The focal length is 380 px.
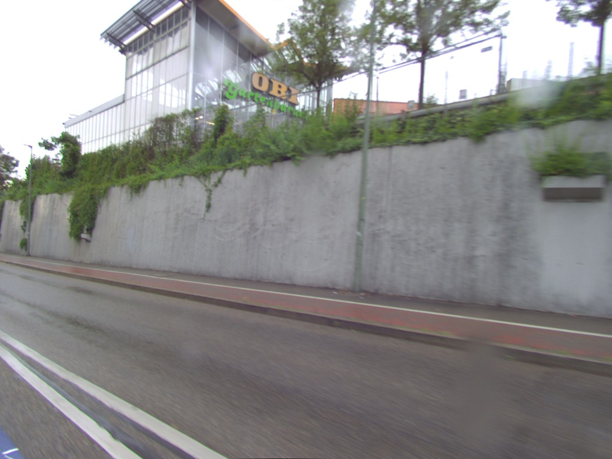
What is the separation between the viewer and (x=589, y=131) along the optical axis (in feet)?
22.3

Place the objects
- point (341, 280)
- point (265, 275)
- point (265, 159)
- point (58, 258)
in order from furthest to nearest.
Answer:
1. point (58, 258)
2. point (265, 159)
3. point (265, 275)
4. point (341, 280)

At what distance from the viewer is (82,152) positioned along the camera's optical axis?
2587cm

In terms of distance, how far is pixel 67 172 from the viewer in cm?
2584

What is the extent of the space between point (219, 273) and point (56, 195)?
19802mm

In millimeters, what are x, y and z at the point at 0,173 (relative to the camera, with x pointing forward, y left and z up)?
(43144, 36400, 6412)

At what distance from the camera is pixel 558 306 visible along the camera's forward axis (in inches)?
266

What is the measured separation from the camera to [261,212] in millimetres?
11611

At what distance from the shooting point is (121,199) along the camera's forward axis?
17.8 metres

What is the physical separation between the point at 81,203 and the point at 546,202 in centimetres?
2175

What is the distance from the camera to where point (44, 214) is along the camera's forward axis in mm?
26468

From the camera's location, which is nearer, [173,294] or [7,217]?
[173,294]

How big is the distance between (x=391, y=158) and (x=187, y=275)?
27.6 ft

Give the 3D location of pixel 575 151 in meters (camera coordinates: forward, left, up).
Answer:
(6.78, -4.56, 1.29)

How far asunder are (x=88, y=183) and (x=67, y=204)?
196 cm

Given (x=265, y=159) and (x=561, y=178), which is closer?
(x=561, y=178)

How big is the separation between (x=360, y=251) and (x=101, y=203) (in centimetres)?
1606

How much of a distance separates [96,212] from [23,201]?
16710mm

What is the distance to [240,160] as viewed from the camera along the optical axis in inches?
541

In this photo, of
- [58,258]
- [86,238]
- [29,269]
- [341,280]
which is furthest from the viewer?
[58,258]

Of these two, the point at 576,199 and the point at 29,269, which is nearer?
the point at 576,199

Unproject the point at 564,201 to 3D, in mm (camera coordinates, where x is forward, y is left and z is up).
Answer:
(6902, -4459, 473)

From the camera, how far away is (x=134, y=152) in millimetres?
19899
